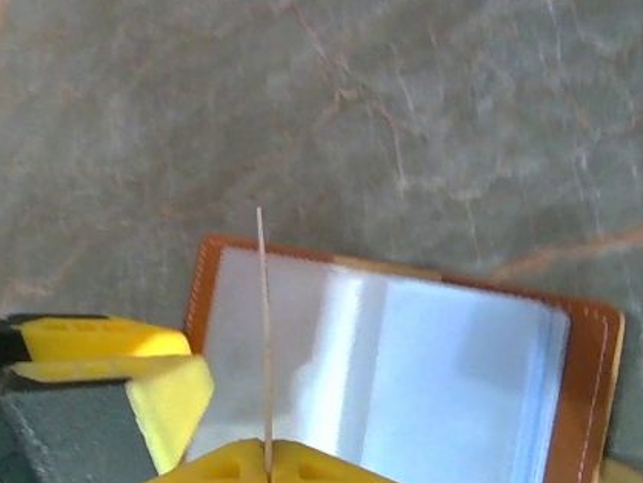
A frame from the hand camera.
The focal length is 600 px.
**How big is the depth gap between the spot at pixel column 5, row 9 and the card at column 308, row 343 (meters)? Digits only.**
0.313

**How big is the depth gap between the spot at pixel column 43, row 114 and the spot at pixel column 231, row 159 (meters)? Digits only.**
0.158

**How big is the depth gap between the spot at pixel column 214, row 63 and the spot at pixel column 526, row 391 (meters)? Digits only.**
0.136

**What's the camera depth reading for the spot at pixel column 145, row 302 (meters)? Digits only.**
0.326

**In this photo, does the spot at pixel column 186, row 368 lie less than 0.3 m from the point the shot was taken from?**
yes

**Give an estimate of the distance between the spot at pixel column 186, row 368 and the card at column 308, row 343. (in meters) Digits only.**
0.054

**Judging from the image, how far is the spot at pixel column 145, row 302 from the spot at pixel column 214, row 63 (meters)? Digits only.**
0.134

